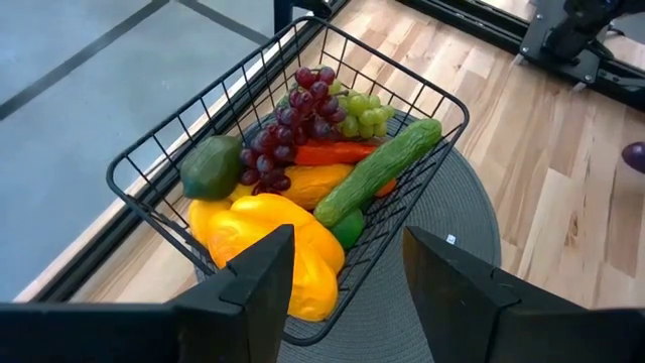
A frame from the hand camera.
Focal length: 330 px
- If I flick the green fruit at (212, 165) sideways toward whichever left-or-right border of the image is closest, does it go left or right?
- left
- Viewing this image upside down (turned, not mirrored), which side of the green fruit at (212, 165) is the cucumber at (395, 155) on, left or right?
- left
